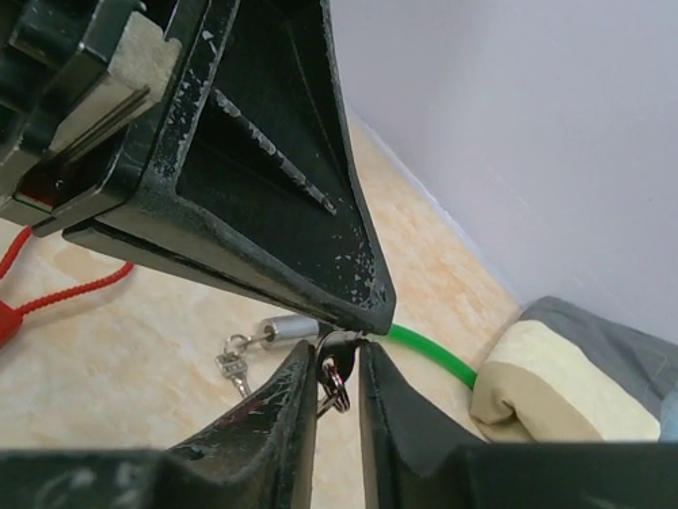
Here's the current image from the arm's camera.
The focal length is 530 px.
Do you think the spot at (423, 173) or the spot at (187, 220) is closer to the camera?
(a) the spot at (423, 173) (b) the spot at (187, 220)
(b)
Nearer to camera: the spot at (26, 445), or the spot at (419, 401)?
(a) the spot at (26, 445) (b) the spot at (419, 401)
(b)
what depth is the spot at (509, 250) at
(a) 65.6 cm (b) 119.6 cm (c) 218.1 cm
(a)
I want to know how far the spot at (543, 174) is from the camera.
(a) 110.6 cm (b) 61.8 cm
(b)
